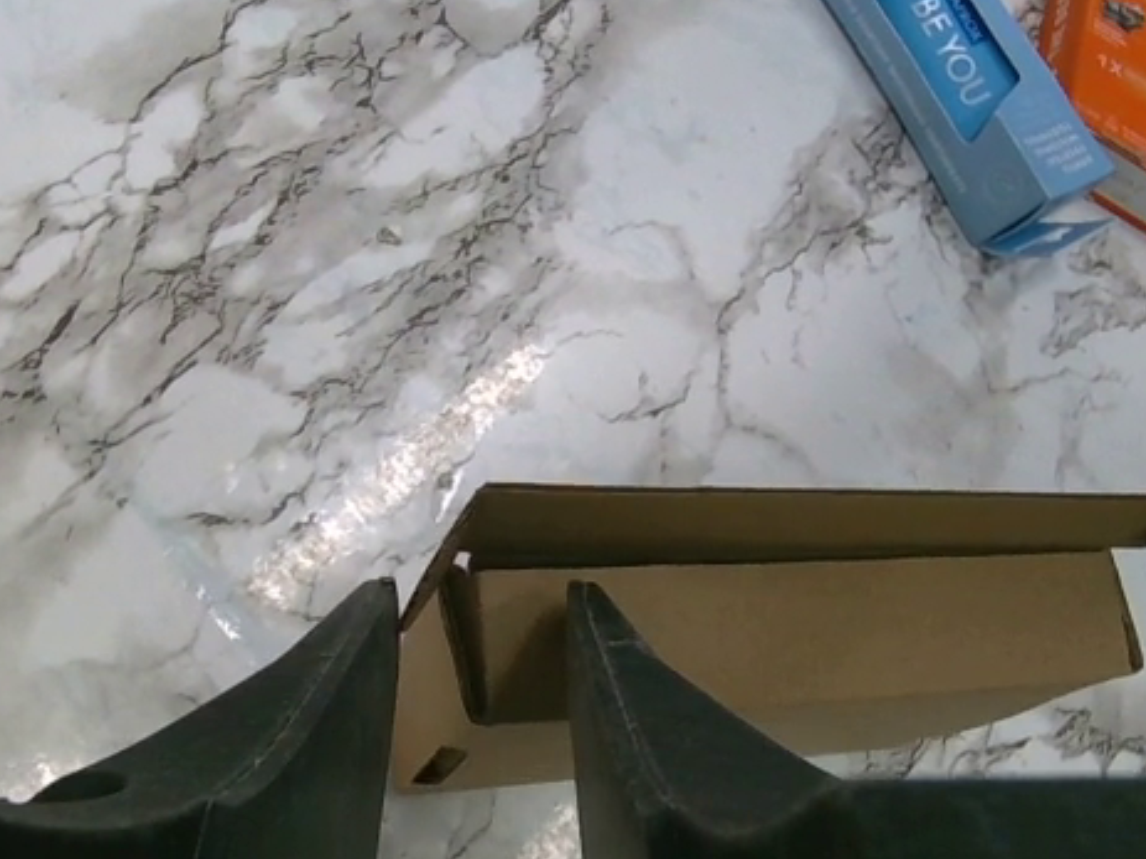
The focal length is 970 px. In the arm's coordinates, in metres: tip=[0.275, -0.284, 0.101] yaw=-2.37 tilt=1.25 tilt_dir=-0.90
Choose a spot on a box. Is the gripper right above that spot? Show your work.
Box: at (1006, 149)
Where the gripper would land: (480, 606)
Error right in the image ≈ 0.186 m
Error up in the image ≈ 0.174 m
Image right, in the arm's axes = (cos(yaw), sin(yaw)) = (cos(-2.37), sin(-2.37)) = (-0.717, -0.697)
Image up, in the arm's axes = (-sin(yaw), cos(yaw)) = (0.697, -0.717)
Move = error right · image right + error up · image up = 0.186 · (-0.717, -0.697) + 0.174 · (0.697, -0.717) = (-0.012, -0.254) m
Goal = tip + move = (0.275, -0.284) + (-0.012, -0.254) = (0.263, -0.538) m
Length of the move = √((-0.012)² + (-0.254)²) = 0.254 m
Lined up (within 0.02 m)? 0.254 ≥ 0.02, so no
